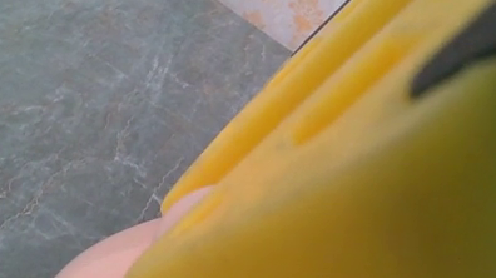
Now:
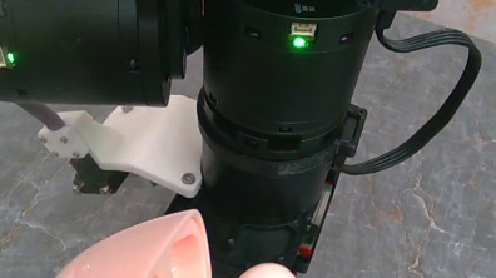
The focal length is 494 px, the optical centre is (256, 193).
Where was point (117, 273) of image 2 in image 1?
moved
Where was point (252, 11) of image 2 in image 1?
moved
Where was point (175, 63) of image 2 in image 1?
moved
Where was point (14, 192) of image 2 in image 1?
out of view
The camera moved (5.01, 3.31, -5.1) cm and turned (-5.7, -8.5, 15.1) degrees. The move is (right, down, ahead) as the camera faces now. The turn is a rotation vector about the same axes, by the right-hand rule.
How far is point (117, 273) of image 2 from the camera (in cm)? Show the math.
Same point in image 1: it moved, so can't triangulate
Estimated depth ≈ 6.4 cm
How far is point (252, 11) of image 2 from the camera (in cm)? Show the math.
Same point in image 1: it moved, so can't triangulate
Estimated depth ≈ 13.8 cm
